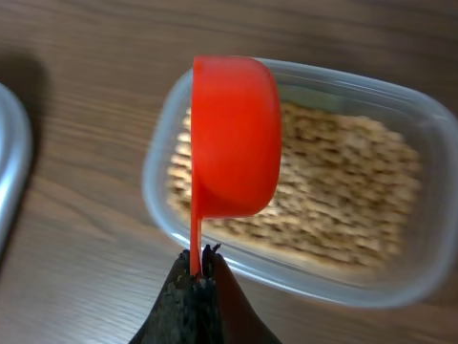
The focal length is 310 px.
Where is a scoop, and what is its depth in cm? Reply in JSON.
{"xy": [235, 92], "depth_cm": 9.9}
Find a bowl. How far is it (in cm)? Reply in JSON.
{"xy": [339, 92], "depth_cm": 17.8}
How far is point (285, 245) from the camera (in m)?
0.189
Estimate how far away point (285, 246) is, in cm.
18.8
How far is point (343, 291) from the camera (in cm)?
15.9
